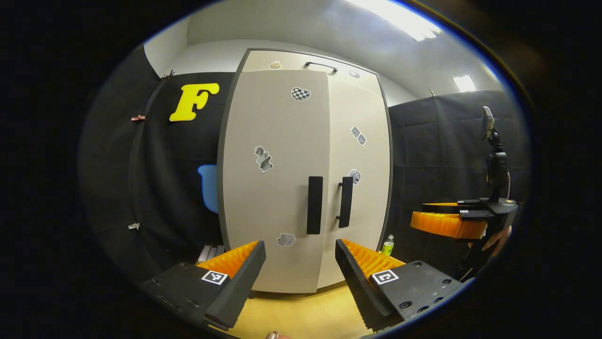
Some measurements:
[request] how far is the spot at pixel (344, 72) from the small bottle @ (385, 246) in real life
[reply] 1.028 metres
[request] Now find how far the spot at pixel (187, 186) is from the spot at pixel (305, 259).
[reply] 0.788 metres
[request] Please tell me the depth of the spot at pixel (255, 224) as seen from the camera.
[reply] 0.350 metres
